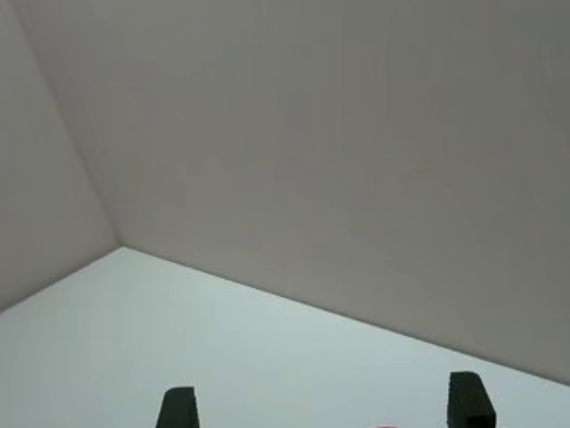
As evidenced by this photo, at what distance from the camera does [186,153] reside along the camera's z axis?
620 millimetres

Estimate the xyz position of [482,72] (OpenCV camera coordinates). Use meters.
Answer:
(0.112, -0.080, 0.341)

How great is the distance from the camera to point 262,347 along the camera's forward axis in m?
0.56

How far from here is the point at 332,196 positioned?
49.5cm

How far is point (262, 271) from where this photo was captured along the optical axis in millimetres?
634

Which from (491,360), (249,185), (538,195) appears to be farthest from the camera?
(249,185)

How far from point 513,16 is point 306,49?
159 mm

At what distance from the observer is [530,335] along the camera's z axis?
418 millimetres

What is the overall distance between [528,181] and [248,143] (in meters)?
0.26

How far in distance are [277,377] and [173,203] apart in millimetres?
256

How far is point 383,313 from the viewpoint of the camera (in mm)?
525

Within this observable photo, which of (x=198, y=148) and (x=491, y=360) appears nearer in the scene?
(x=491, y=360)

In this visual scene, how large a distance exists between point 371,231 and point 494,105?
0.17m

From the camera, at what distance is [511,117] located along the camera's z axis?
342 mm

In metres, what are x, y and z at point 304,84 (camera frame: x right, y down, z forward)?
(0.015, -0.095, 0.451)

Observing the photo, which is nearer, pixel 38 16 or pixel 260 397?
pixel 260 397

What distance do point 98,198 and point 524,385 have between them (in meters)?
0.60

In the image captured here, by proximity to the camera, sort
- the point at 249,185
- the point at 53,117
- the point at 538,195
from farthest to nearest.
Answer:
the point at 53,117, the point at 249,185, the point at 538,195

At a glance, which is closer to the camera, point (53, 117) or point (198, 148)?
point (198, 148)

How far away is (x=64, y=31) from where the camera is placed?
2.193 ft

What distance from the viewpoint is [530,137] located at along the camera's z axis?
1.114 ft

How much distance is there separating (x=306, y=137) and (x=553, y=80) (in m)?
0.21

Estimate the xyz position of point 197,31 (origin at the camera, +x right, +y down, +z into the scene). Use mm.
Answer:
(-72, -150, 509)
